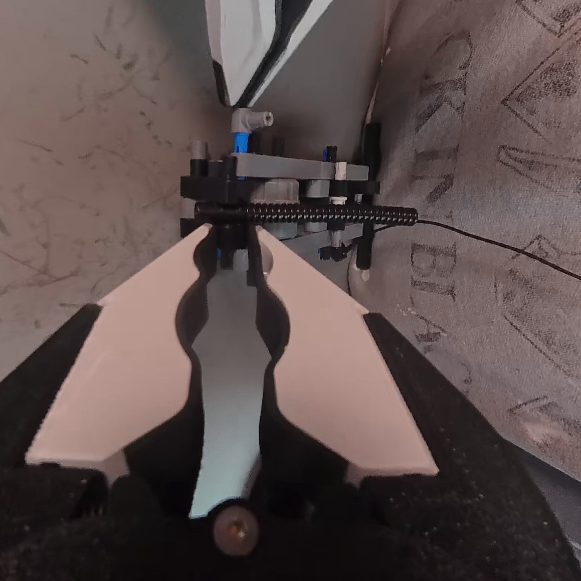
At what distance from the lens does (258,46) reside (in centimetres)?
11.4

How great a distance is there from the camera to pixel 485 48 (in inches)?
9.06

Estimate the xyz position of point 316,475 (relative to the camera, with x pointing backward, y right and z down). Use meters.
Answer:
(-0.071, 0.003, 0.031)

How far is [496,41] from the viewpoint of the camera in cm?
22.6

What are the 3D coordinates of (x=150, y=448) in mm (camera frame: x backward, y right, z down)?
(-65, -24, 26)

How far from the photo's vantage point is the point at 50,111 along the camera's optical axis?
129mm

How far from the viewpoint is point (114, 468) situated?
0.061 meters

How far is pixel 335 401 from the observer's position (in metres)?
0.077

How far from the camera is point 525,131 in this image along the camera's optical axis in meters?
0.222

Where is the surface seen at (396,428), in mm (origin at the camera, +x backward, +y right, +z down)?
(-74, 17, 23)

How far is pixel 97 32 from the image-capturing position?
13.7cm

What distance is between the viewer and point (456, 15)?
0.802 feet

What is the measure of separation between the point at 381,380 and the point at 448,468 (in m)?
0.018
